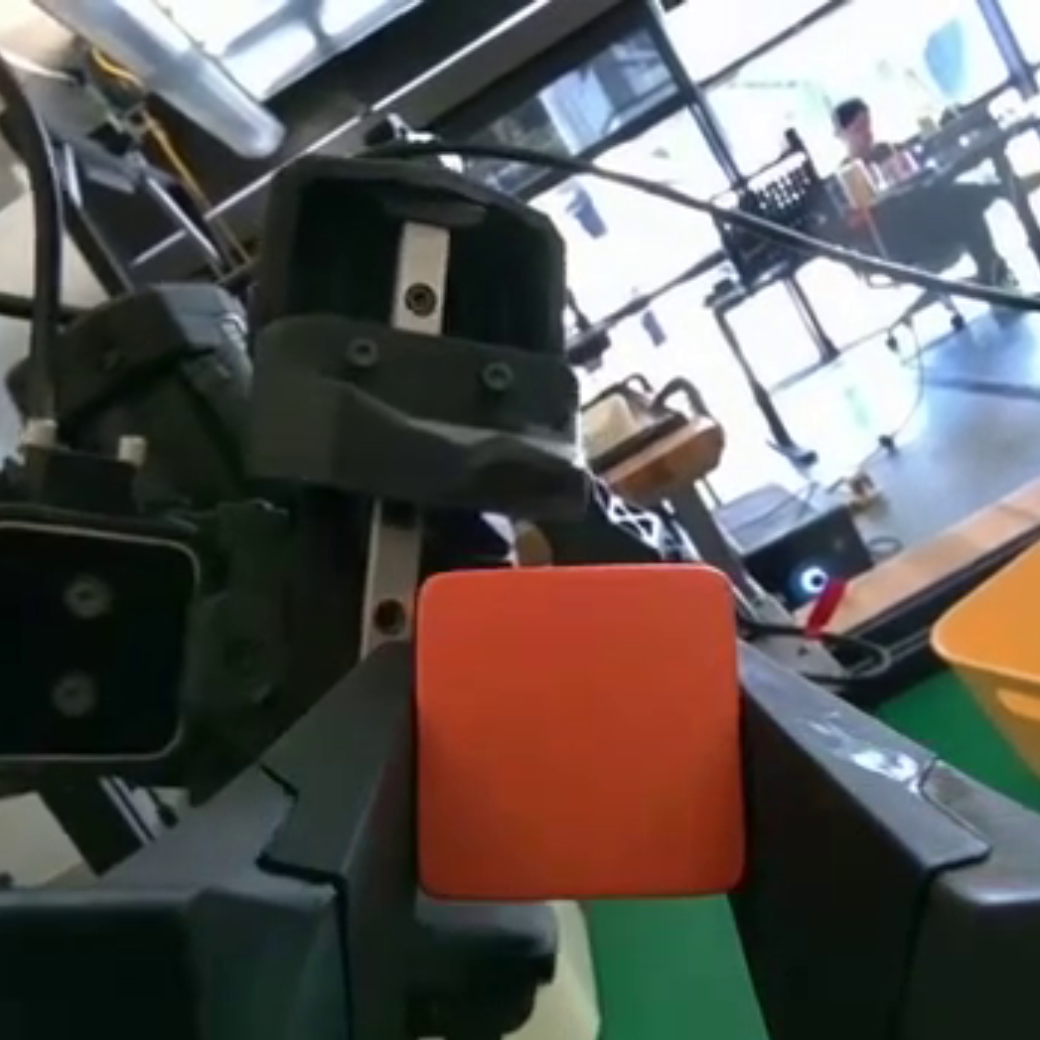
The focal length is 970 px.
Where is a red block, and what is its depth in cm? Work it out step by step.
Location: (576, 731)
Edge pixels: (575, 566), (583, 897)
Size in the image = sqrt((583 - 575)^2 + (897 - 566)^2) = 331 px
Actual size: about 3.1 cm
Depth = focal length * actual size / size in the image = 970 * 3.1 / 331 = 9.1 cm
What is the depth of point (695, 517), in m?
1.557
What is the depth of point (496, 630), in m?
0.092
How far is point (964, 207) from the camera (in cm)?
364.4
